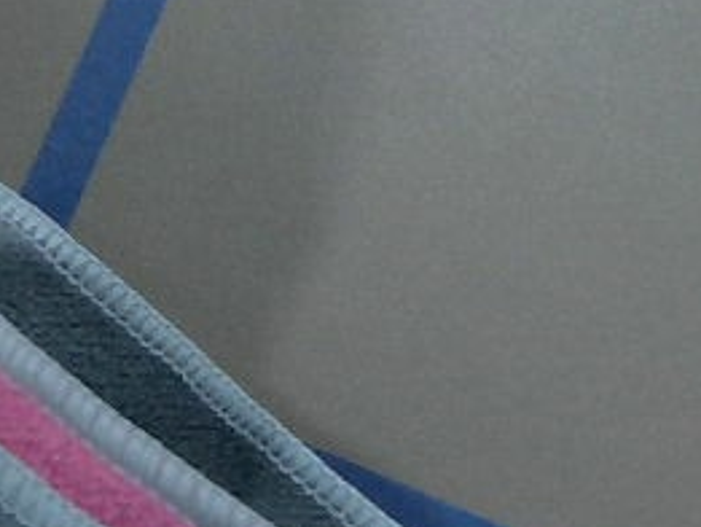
Question: Point column 568, row 95 — depth? No need to be exact. Answer in a sentence.
Answer: It's 25 centimetres away.

Question: Point column 210, row 149 — depth? No need to be exact. Answer in a sentence.
Answer: It's 23 centimetres away.

Question: Point column 149, row 420 — depth? No need to be exact. Answer in a sentence.
Answer: It's 22 centimetres away.

